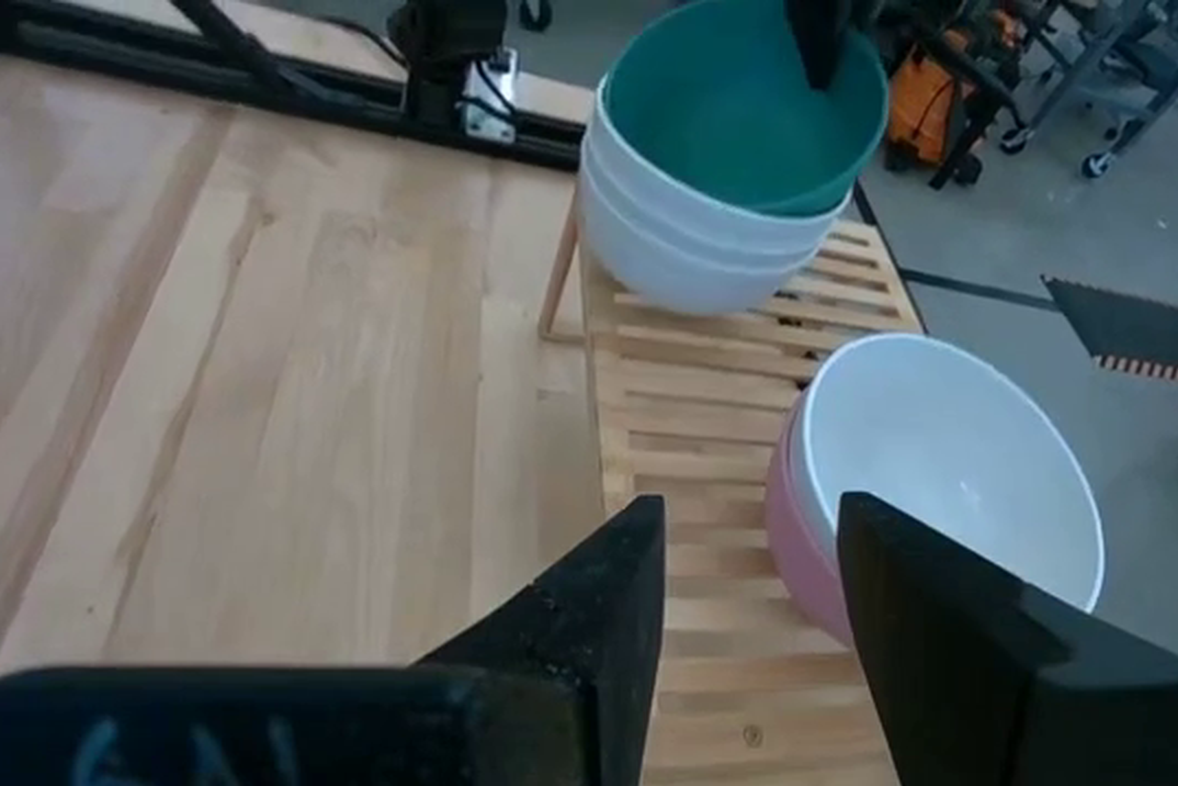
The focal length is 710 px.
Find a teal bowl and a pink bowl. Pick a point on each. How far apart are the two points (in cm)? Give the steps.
Teal bowl: pixel (768, 141), depth ~ 44.1 cm
Pink bowl: pixel (806, 569), depth ~ 29.2 cm
Offset in the image plane ~ 23.1 cm
Depth offset = 44.1 - 29.2 = 14.9 cm
Total distance = sqrt(offset in the image plane**2 + depth offset**2) = sqrt(23.1**2 + 14.9**2) = 27.5 cm
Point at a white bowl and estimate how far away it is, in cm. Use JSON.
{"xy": [924, 431], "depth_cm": 35.8}
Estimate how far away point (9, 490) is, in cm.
40.9
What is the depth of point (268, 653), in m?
0.403
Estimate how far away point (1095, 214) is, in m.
3.391
